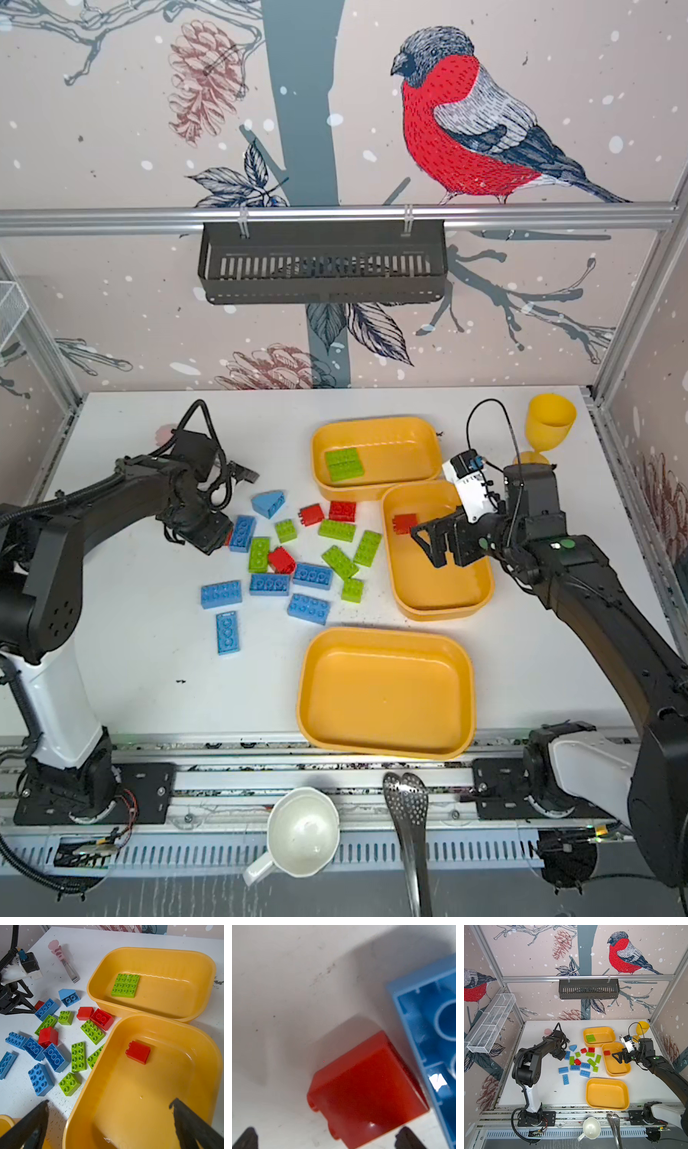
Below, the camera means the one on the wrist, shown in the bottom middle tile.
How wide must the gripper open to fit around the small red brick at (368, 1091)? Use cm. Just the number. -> 4.0
